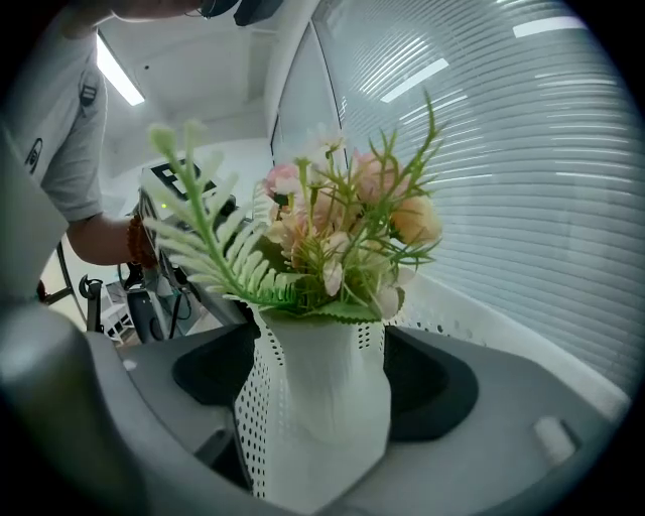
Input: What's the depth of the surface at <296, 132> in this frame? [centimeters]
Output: 104.6
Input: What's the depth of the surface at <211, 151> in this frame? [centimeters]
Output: 203.8
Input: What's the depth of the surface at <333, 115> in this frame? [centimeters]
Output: 59.4
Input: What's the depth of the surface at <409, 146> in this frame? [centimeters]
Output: 34.8
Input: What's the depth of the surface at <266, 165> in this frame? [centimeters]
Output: 238.7
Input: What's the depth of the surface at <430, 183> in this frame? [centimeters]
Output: 33.3
